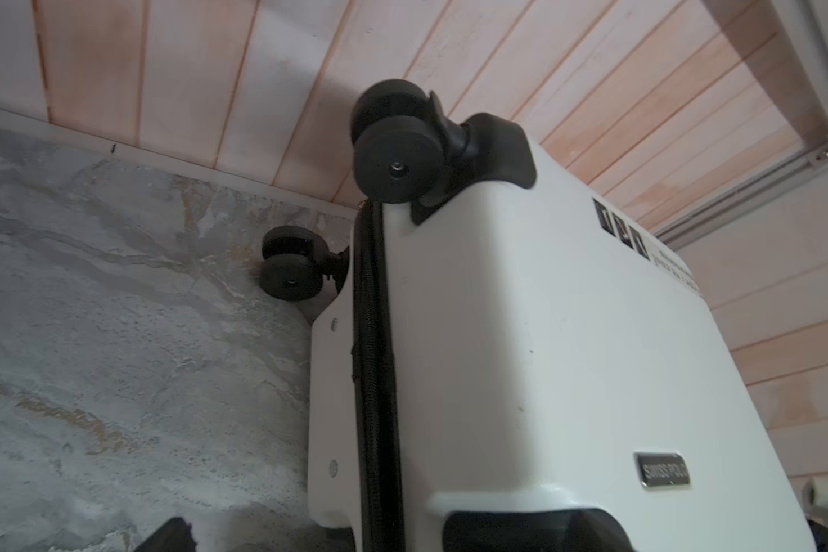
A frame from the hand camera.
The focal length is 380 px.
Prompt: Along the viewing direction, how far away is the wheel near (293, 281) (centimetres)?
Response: 33.8 cm

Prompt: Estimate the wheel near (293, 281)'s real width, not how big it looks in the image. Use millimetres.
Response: 55 mm

